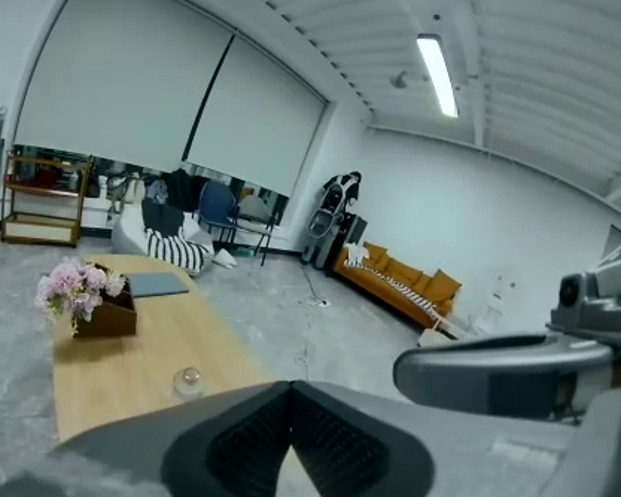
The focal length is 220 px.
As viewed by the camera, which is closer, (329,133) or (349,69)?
(349,69)

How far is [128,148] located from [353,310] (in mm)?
2887

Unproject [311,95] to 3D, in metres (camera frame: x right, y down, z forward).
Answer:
(0.064, -2.137, 2.862)

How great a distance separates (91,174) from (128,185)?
1.204 feet

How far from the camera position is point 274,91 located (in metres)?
2.483

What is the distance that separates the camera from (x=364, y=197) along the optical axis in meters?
3.651

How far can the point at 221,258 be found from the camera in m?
2.191

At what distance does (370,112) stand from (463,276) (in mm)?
2916

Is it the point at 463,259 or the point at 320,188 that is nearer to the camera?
the point at 463,259

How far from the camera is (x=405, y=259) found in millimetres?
3200

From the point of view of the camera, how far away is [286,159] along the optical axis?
3.031 meters

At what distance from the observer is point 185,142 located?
2.049 metres

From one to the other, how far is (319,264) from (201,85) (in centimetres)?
274.7

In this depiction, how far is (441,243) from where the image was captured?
9.672 ft

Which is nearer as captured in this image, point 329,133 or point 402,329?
point 402,329

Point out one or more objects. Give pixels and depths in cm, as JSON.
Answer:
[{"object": "small jar", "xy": [189, 383], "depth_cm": 32.6}]

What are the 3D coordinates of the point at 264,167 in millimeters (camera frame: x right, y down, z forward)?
(-587, -1075, 2836)

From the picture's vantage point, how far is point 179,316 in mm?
597
